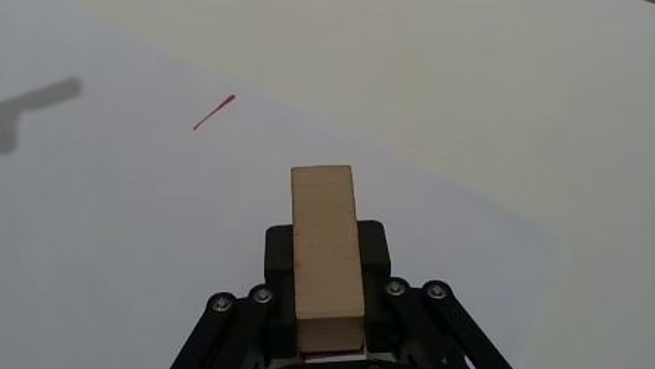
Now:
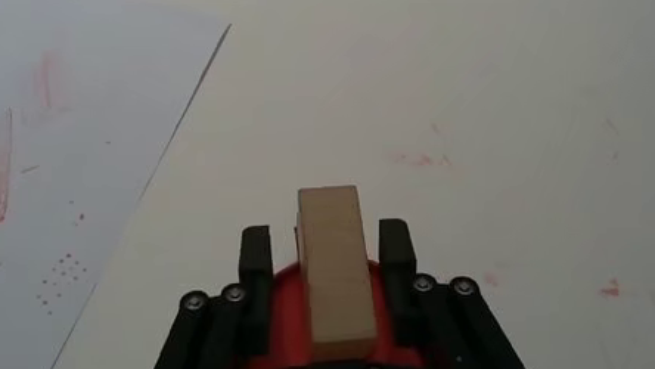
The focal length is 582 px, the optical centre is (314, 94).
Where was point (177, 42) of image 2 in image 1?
[475, 264]
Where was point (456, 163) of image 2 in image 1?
out of view
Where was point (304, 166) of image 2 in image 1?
out of view
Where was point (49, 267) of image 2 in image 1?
out of view
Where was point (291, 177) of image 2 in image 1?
out of view
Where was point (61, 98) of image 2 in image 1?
hidden
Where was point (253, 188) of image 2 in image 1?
out of view
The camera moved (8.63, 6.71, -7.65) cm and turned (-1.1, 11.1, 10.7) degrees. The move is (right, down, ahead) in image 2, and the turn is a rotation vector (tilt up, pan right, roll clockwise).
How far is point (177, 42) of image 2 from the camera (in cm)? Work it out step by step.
Same point in image 1: (475, 264)
Lens distortion: small
Corrected for the turn = (475, 264) rotated by (1.1, -11.1, -10.7) degrees = (385, 225)
Shift in x = 385 - 177 = 208 px
Pixels from centre = 385 - 314 = 71 px
Depth = (focal length * move right - pixels from centre * move ahead) / shift = (582 * 8.63 - 71 * (-7.65)) / 208 = (5022.66 - (-543.15)) / 208 = 5565.81 / 208 = 26.8 cm
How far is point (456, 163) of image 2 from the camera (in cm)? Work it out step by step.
Same point in image 1: out of view, so can't triangulate
Estimated depth ≈ 24.1 cm
